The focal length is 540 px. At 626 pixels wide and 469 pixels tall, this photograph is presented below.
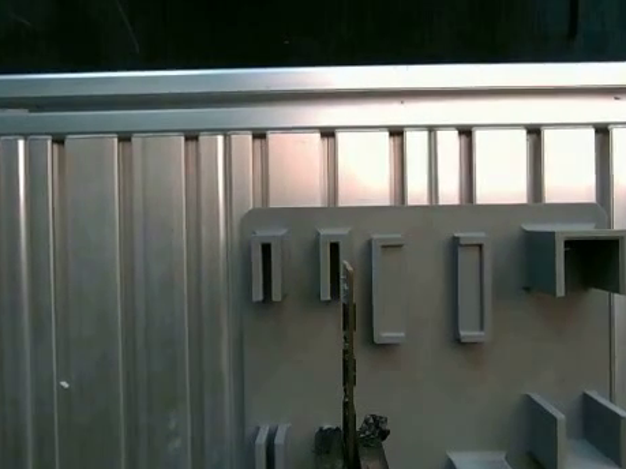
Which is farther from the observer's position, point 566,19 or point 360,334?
point 566,19

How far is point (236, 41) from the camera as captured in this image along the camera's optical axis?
3.708 feet

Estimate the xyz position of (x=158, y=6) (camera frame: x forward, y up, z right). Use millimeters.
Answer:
(1130, 484, -326)

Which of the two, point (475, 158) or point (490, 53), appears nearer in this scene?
point (475, 158)

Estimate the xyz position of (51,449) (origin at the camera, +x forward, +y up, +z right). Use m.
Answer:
(0.317, -0.126, -0.154)

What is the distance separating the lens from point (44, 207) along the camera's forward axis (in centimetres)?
31.2

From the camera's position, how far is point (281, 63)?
1133mm

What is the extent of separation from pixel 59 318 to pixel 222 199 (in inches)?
4.66

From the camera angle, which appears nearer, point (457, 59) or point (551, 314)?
point (551, 314)

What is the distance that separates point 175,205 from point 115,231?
3.8 cm

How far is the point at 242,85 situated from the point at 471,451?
0.246 meters

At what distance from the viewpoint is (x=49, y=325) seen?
1.030 feet

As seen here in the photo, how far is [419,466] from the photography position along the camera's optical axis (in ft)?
1.015

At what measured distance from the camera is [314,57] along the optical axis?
1129 millimetres

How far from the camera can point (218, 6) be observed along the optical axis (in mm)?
1129

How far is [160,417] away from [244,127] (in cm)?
17.5

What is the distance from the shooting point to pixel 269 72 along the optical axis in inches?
12.15
